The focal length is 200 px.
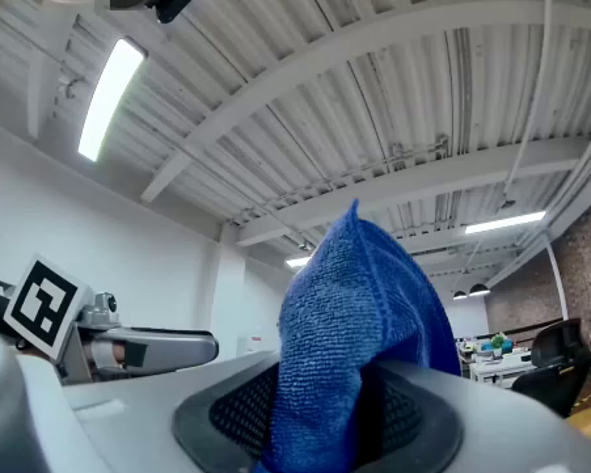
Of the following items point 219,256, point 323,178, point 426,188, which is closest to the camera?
point 426,188

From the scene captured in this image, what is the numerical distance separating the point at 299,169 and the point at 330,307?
7.512ft

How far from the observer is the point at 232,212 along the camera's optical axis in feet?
10.190

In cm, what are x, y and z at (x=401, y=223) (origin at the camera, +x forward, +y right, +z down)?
(302.4, 176.1, -24.5)

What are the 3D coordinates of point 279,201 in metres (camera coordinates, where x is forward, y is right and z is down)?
(2.757, -0.220, -0.492)

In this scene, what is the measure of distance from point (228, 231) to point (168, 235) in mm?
928

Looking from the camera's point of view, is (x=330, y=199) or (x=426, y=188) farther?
(x=330, y=199)

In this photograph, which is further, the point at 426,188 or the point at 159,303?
the point at 159,303

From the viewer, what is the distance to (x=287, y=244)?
152.96 inches

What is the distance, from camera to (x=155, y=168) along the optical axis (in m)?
2.227

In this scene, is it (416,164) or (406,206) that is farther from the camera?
(406,206)

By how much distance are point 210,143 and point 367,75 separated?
1.383 meters

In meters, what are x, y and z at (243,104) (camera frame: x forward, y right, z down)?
(1.305, -0.392, -0.954)

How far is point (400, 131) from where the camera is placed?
1617 millimetres

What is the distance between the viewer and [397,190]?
76.51 inches

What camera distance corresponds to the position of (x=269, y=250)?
4018 mm

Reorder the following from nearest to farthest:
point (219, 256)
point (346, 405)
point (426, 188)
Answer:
point (346, 405) < point (426, 188) < point (219, 256)

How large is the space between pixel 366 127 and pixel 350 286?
197.4cm

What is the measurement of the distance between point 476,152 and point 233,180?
2.806 meters

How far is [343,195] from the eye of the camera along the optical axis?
232.3 centimetres

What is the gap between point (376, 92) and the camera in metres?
1.332

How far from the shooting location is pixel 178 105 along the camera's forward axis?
59.86 inches

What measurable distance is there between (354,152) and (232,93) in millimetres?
1260
